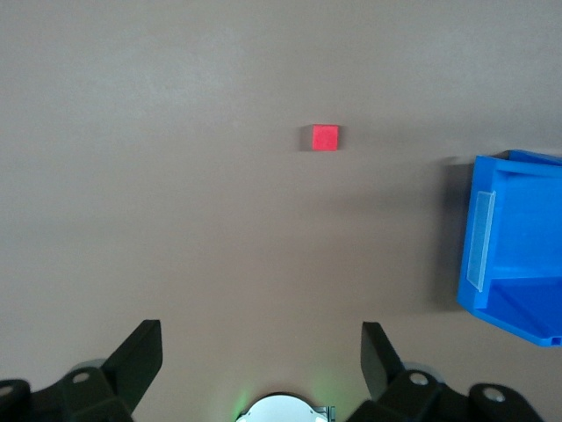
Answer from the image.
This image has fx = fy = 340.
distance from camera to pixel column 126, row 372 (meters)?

0.120 m

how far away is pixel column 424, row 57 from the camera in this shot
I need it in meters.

0.480 m

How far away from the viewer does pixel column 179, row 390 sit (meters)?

0.678 m

